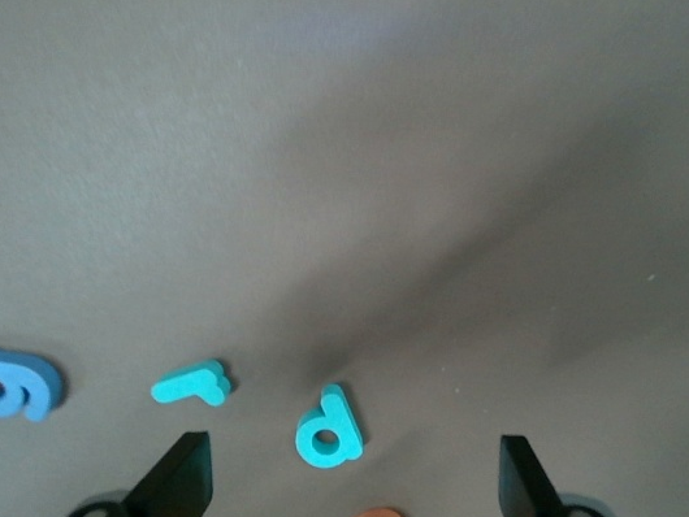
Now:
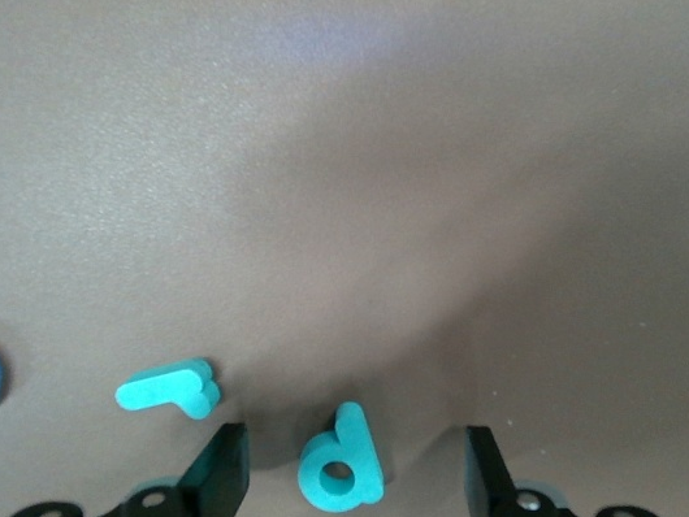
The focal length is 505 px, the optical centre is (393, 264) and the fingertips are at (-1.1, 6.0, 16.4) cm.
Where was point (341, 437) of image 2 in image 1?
[326, 411]
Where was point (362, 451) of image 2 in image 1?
[343, 421]
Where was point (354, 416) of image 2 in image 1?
[335, 394]
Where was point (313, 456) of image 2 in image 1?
[306, 426]
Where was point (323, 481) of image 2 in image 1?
[314, 445]
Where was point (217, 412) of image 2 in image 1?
[230, 399]
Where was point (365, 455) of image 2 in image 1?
[346, 423]
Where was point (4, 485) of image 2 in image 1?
[71, 468]
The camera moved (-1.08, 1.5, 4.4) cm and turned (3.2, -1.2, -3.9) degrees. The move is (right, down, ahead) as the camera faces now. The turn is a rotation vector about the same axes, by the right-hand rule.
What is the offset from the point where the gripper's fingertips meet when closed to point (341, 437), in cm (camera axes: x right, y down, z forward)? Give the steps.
In image 1: (326, 411)
Lens distortion: small
Without the rotation = (326, 411) rotated by (-3.2, 1.2, 3.9) degrees = (325, 437)
Shift in x = 325 - 341 = -16 px
Pixels from centre = 325 - 393 = -68 px
Depth = (focal length · move right - pixels from centre · move ahead) / shift = (505 · (-1.08) - (-68) · 4.4) / (-16) = (-545.4 - (-299.2)) / (-16) = -246.2 / (-16) = 15.4 cm
Right of the camera = (x - centre x) · depth / focal length = (341 - 393) · 15.4 / 505 = -1.6 cm
Down from the camera = (y - centre y) · depth / focal length = (437 - 264) · 15.4 / 505 = 5.3 cm
From the fingertips = (right, down, depth) - fingertips = (-1.6, 5.3, 15.4) - (-1.1, 6.0, 16.4) = (-0.5, -0.7, -1.0) cm
Would the fingertips close on that exact spot? yes
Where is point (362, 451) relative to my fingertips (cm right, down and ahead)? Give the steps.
In image 1: (343, 421)
Lens distortion: small
Without the rotation = (343, 421) rotated by (-3.2, 1.2, 3.9) degrees = (341, 449)
Shift in x = 341 - 362 = -21 px
Pixels from centre = 341 - 393 = -52 px
Depth = (focal length · move right - pixels from centre · move ahead) / shift = (505 · (-1.08) - (-52) · 4.4) / (-21) = (-545.4 - (-228.8)) / (-21) = -316.6 / (-21) = 15.1 cm
Right of the camera = (x - centre x) · depth / focal length = (362 - 393) · 15.1 / 505 = -0.9 cm
Down from the camera = (y - centre y) · depth / focal length = (451 - 264) · 15.1 / 505 = 5.6 cm
From the fingertips = (right, down, depth) - fingertips = (-0.9, 5.6, 15.1) - (-1.1, 6.0, 16.4) = (0.2, -0.4, -1.3) cm
Would the fingertips close on that exact spot? yes
